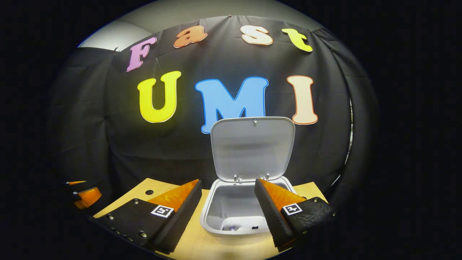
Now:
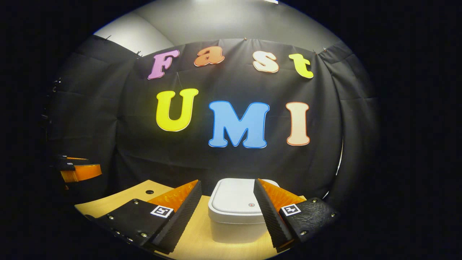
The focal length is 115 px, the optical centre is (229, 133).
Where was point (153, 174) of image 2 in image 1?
[151, 171]
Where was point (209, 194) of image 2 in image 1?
[208, 187]
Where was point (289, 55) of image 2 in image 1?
[282, 29]
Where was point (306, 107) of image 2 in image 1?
[310, 80]
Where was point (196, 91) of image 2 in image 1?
[178, 73]
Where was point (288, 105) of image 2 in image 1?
[289, 79]
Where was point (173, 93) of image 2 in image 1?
[154, 80]
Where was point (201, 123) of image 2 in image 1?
[190, 108]
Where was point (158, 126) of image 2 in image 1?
[143, 119]
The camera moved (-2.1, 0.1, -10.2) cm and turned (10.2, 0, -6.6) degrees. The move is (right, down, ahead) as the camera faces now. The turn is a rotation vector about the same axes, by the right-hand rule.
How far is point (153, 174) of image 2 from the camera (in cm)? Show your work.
Match in image 1: (151, 171)
Lens distortion: too large to triangulate
Depth by eye ~ 65.4 cm
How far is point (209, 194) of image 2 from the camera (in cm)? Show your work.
Match in image 1: (208, 187)
Lens distortion: too large to triangulate
Depth by eye ~ 66.1 cm
